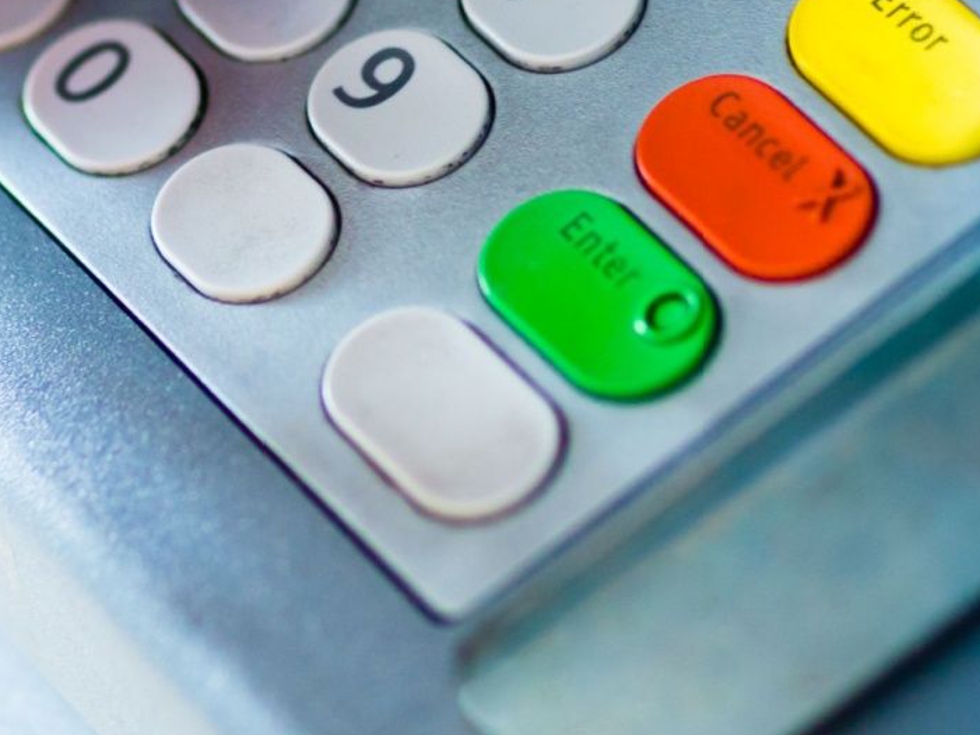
* **the rounded rectangular key seen at (755, 176) long side:** 2.1 centimeters.
